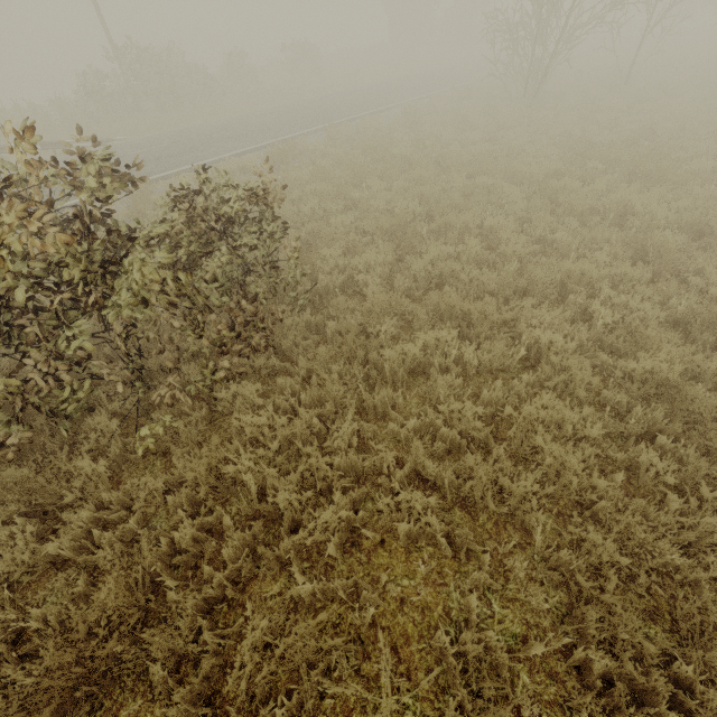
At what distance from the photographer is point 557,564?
9.96 ft

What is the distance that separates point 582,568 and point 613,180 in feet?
29.1

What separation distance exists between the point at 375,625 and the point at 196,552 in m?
1.72

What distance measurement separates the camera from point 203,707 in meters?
2.50

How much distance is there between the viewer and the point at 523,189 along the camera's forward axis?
9.02 m

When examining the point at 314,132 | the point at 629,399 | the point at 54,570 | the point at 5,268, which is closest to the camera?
the point at 5,268

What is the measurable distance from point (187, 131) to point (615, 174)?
688 inches

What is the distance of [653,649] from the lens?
223 centimetres

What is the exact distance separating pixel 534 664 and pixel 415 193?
8.32 metres

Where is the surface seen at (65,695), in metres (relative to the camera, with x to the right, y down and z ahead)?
(-1.91, 2.19, 2.34)

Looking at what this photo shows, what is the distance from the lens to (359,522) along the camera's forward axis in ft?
11.2

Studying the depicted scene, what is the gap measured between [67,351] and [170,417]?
4.29ft

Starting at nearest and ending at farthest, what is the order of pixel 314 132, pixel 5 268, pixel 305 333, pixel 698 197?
pixel 5 268, pixel 305 333, pixel 698 197, pixel 314 132

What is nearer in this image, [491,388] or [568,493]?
[568,493]

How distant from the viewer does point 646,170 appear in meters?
8.38

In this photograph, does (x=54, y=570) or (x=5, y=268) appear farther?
(x=54, y=570)

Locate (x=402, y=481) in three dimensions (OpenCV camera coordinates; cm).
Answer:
(45, 124, 361)

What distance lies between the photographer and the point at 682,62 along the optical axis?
66.6 ft

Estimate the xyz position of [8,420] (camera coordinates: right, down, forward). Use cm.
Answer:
(-355, 63, 363)

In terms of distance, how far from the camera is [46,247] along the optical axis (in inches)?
114

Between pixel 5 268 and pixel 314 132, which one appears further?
pixel 314 132

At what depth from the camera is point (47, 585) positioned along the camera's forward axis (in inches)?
124
